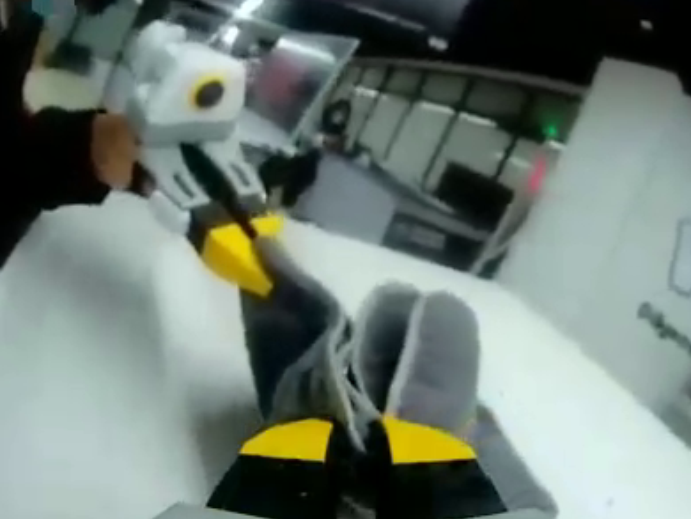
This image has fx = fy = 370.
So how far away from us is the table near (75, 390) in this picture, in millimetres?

189 millimetres

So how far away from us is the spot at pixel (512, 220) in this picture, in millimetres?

2626 millimetres

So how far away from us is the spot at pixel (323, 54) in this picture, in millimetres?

669 millimetres

